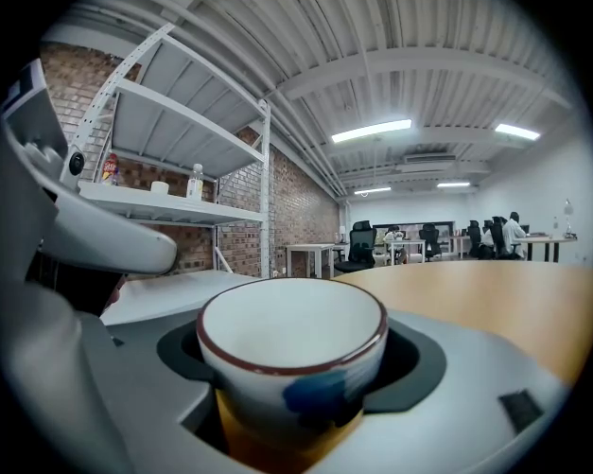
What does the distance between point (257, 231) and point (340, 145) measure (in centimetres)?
231.7

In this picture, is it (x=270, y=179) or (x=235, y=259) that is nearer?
(x=235, y=259)

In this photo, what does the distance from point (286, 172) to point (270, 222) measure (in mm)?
928

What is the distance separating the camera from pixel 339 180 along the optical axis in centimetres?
349.5

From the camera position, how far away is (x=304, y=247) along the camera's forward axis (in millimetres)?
1941

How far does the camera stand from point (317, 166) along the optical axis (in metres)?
2.807

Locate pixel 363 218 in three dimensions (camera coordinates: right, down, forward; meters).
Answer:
(2.176, -0.609, 4.363)

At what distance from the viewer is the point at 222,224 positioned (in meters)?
1.076

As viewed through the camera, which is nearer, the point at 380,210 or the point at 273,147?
the point at 273,147

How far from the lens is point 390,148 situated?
245.3cm

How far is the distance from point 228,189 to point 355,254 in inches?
77.30

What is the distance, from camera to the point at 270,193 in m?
1.795

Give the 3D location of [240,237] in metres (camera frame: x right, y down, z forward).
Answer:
(-0.562, 0.001, 1.382)

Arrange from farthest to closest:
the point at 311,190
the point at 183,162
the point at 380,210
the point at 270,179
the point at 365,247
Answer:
the point at 380,210, the point at 311,190, the point at 365,247, the point at 270,179, the point at 183,162

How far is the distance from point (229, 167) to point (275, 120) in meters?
1.191

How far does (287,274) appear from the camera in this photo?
2.080m

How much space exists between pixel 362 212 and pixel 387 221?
2.717 ft

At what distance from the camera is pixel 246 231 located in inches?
57.05

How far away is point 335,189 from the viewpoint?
4.175 meters

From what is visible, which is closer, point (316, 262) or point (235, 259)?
point (235, 259)

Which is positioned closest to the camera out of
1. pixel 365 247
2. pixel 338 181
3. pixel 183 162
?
pixel 183 162

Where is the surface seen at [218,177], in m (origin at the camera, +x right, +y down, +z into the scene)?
(-0.652, -0.501, 1.059)

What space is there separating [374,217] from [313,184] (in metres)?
2.379
